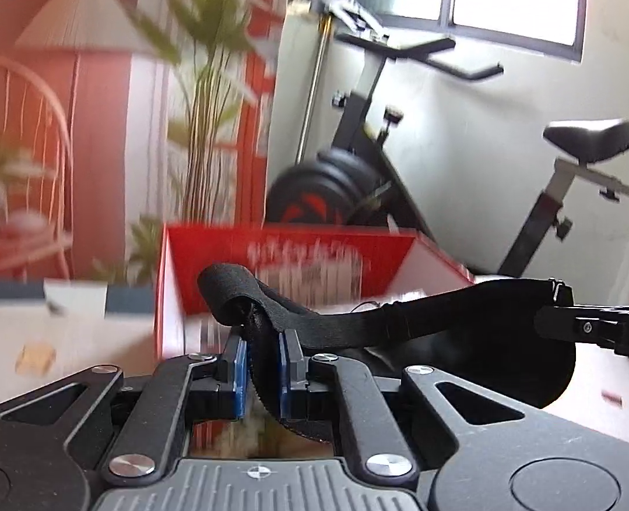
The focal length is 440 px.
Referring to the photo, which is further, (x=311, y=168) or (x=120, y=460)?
(x=311, y=168)

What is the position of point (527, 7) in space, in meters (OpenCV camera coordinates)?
(0.735, -0.795, 1.145)

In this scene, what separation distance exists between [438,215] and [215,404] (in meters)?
1.36

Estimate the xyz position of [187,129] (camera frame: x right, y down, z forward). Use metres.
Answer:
(-0.260, -0.261, 0.849)

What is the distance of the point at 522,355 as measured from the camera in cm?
20.5

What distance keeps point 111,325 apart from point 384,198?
0.84 m

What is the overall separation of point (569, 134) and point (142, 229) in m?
0.94

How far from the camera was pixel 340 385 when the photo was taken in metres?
0.09

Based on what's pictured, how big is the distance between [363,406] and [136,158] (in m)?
0.82

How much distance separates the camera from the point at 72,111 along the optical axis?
65.1cm

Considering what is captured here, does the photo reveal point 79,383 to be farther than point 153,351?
No

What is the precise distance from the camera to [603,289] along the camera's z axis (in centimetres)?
105.8

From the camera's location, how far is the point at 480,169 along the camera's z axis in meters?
1.24

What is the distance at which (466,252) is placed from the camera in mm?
1319

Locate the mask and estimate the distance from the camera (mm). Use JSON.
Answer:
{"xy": [385, 324], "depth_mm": 212}

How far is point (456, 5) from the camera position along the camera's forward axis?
1.30 m

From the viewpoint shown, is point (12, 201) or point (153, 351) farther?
point (12, 201)

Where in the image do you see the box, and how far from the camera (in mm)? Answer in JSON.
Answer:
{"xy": [298, 260], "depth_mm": 501}

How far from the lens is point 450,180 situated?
1.32 metres
